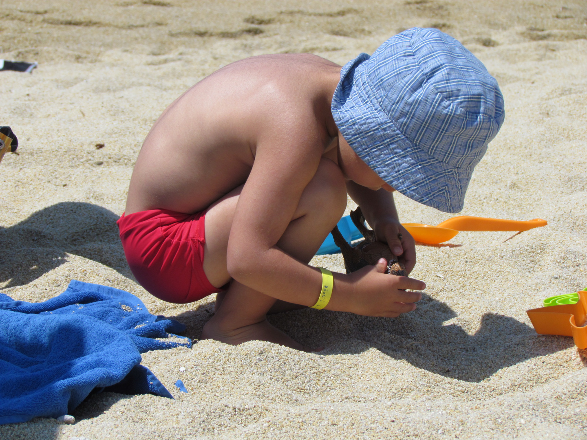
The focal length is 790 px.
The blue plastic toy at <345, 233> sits 1.362 meters from the camera.
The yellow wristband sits 1.015 meters from the camera.
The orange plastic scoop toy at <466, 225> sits 1.303 meters from the camera.
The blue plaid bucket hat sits 0.948 meters from the camera.
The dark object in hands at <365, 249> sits 1.155 meters from the camera.
